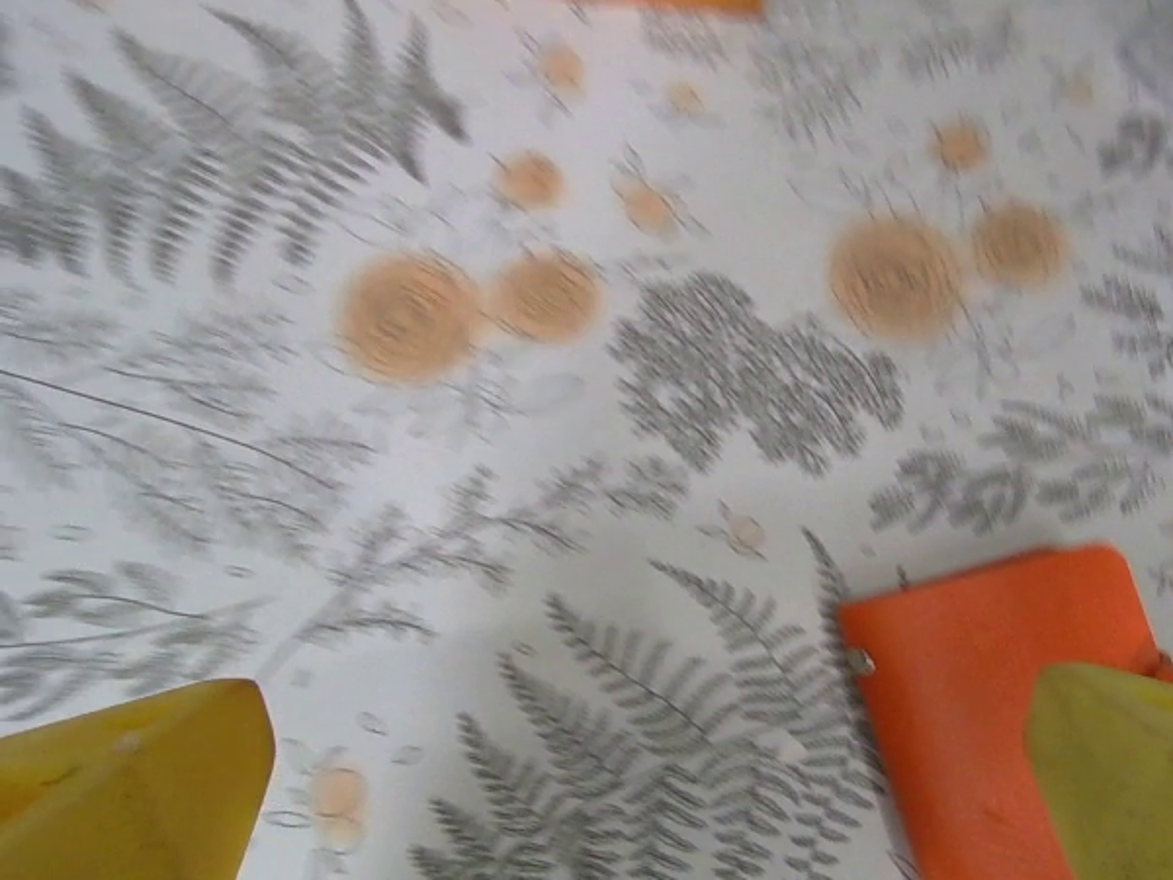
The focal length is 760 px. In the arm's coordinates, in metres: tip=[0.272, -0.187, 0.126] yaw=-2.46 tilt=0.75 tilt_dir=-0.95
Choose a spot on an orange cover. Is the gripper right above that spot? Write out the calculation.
Orange cover: pixel (958, 646)
Where the gripper would land: (619, 686)
Gap right in the image ≈ 0.085 m
Gap up in the image ≈ 0.008 m
Image right, in the arm's axes = (cos(yaw), sin(yaw)) = (cos(-2.46), sin(-2.46)) = (-0.777, -0.630)
Image up, in the arm's axes = (-sin(yaw), cos(yaw)) = (0.630, -0.777)
Move = gap right × image right + gap up × image up = 0.085 × (-0.777, -0.630) + 0.008 × (0.630, -0.777) = (-0.061, -0.060) m
New position = tip + move = (0.272, -0.187) + (-0.061, -0.060) = (0.211, -0.247) m
Length of the move = √((-0.061)² + (-0.060)²) = 0.086 m
Lined up (within 0.02 m)? 0.086 ≥ 0.02, so no
